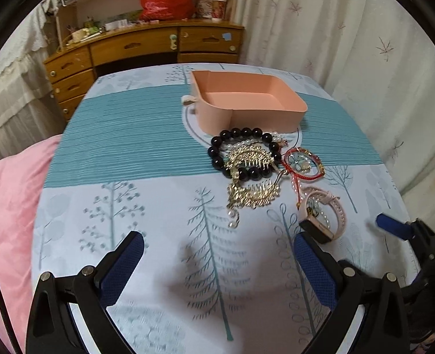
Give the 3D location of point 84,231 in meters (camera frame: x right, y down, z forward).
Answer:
(-0.149, 0.059, 0.150)

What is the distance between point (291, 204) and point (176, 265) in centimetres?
14.4

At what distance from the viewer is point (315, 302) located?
131 millimetres

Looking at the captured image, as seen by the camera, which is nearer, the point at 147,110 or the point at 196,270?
the point at 196,270

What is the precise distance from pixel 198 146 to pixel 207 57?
2.904ft

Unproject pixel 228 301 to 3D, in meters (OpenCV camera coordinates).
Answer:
(0.010, 0.113, 0.132)

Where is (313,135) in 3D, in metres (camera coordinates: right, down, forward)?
(0.176, -0.077, 0.283)

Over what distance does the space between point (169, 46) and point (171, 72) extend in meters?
0.595

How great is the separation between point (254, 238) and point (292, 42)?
0.742 m

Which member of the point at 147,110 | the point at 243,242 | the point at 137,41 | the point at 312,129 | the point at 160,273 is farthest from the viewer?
the point at 137,41

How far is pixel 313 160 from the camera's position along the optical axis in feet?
0.774

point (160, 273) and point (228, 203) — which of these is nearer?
point (160, 273)

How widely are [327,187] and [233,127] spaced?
0.159m

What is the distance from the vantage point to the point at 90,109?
270 millimetres

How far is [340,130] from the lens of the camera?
315mm

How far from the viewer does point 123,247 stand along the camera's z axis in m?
0.083

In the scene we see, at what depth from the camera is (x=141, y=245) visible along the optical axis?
0.101 metres

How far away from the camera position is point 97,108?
0.272 meters

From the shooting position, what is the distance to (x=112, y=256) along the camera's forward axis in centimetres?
7.4

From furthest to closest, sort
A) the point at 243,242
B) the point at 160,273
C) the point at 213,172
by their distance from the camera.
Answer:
the point at 213,172 → the point at 243,242 → the point at 160,273

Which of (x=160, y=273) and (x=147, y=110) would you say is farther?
(x=147, y=110)

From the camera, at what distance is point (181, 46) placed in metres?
0.755

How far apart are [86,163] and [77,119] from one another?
0.135 metres
